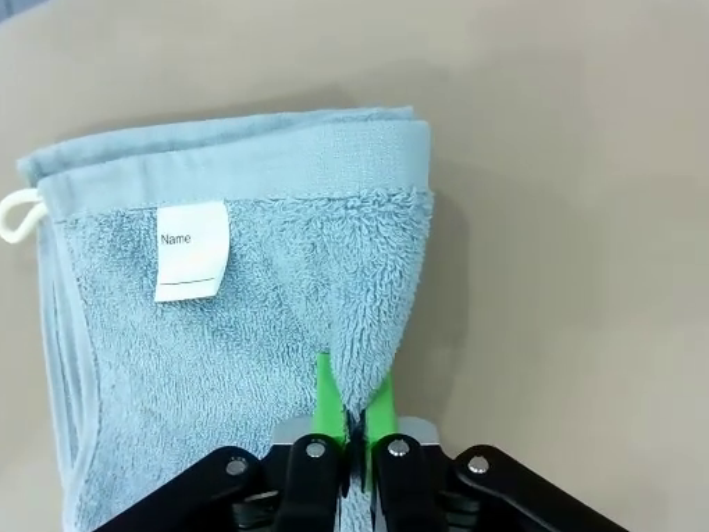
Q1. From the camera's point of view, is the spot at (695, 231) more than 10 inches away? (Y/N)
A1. N

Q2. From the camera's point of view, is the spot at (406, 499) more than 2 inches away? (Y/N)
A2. Y

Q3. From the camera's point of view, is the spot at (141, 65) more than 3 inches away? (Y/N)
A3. Y

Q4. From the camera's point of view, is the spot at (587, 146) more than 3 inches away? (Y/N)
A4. Y

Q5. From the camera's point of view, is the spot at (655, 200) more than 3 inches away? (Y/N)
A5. Y

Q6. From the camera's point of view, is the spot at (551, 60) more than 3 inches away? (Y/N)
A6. Y

